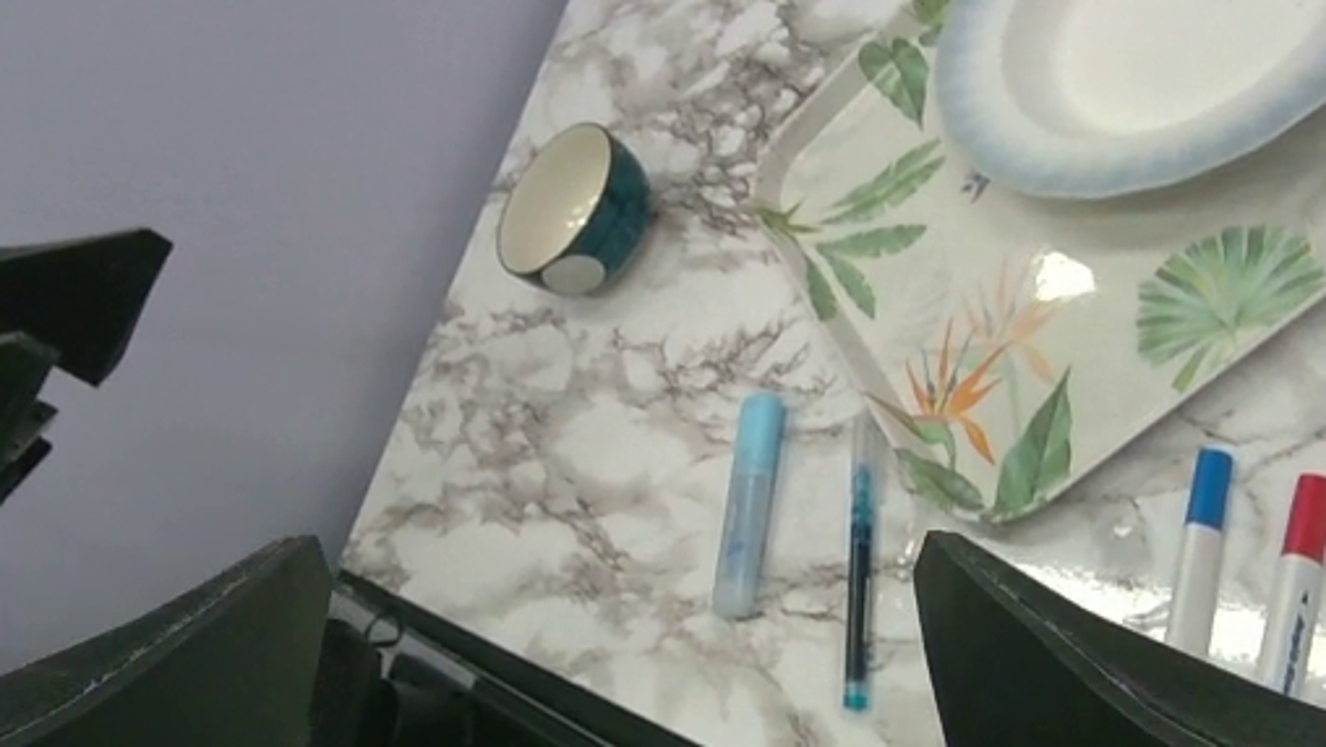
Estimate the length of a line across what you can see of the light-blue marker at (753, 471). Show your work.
Actual size ≈ 11.9 cm
Opposite edges: (732, 618), (765, 393)
Apparent size = √((765 - 732)² + (618 - 393)²) = 227 px
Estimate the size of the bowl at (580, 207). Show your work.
Actual size ≈ 10.6 cm
Opposite edges: (542, 286), (615, 138)
Apparent size = √((615 - 542)² + (286 - 138)²) = 165 px
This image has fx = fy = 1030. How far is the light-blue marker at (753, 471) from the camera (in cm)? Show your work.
Distance = focal length × actual size / apparent size = 1030 × 11.9 / 227 = 54.0 cm
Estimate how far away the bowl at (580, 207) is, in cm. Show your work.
Distance = focal length × actual size / apparent size = 1030 × 10.6 / 165 = 66.2 cm
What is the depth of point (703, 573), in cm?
55.3
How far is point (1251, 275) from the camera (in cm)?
39.8
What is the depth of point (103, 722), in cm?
8.9
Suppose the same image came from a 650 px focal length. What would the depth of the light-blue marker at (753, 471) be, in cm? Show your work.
Distance = focal length × actual size / apparent size = 650 × 11.9 / 227 = 34.1 cm
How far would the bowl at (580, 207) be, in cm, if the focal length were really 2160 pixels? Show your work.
Distance = focal length × actual size / apparent size = 2160 × 10.6 / 165 = 138.8 cm
